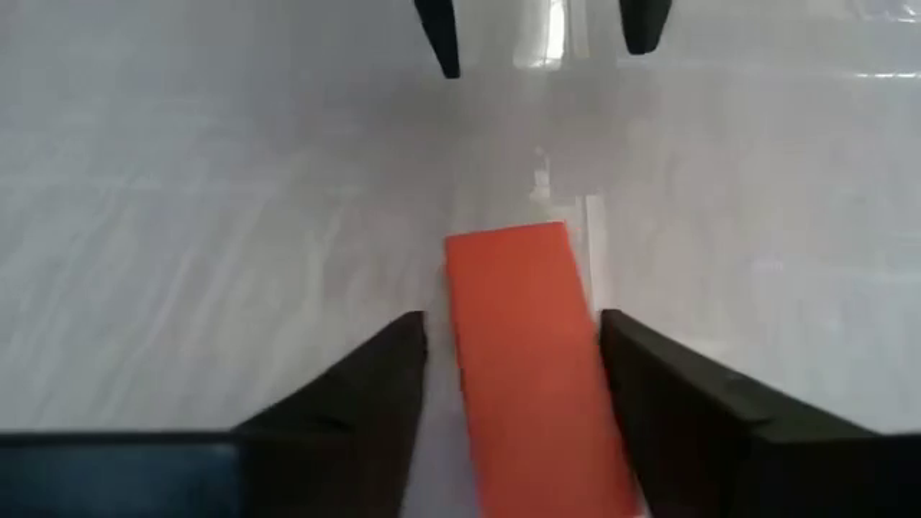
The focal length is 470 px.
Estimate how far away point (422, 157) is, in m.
0.125
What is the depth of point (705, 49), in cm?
13.9
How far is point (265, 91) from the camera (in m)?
0.133
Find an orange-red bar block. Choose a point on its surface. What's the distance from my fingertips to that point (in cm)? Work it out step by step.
Where the fingertips would meet: at (504, 336), depth ≈ 10.9 cm
Orange-red bar block: at (544, 438), depth ≈ 9.0 cm
Ahead = object depth − fingertip depth = 9.0 − 10.9 = -1.9 cm
Right of the fingertips ≈ 0.6 cm
Down from the fingertips ≈ 1.7 cm
Straight-line distance = √(ahead² + right² + down²) = √((-1.9)² + 0.6² + 1.7²) = 2.6 cm
